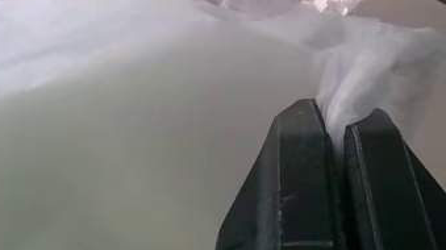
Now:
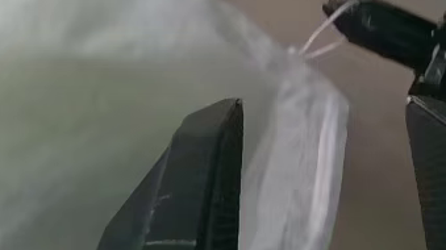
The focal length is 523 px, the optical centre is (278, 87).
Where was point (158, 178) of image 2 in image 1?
on the gripper
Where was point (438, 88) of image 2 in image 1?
out of view
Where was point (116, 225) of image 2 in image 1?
on the gripper
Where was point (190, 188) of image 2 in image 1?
on the gripper
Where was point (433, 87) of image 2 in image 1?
out of view
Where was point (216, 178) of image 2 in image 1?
on the gripper
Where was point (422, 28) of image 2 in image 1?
moved
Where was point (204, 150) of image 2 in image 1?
on the gripper
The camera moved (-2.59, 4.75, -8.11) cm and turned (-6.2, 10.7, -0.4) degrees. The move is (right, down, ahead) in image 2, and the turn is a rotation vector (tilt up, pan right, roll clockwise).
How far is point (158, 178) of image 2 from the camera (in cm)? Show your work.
Same point in image 1: it moves with the camera, so can't triangulate
Depth by eye ≈ 7.1 cm
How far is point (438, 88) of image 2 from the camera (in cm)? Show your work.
Same point in image 1: out of view, so can't triangulate
Depth by eye ≈ 29.6 cm
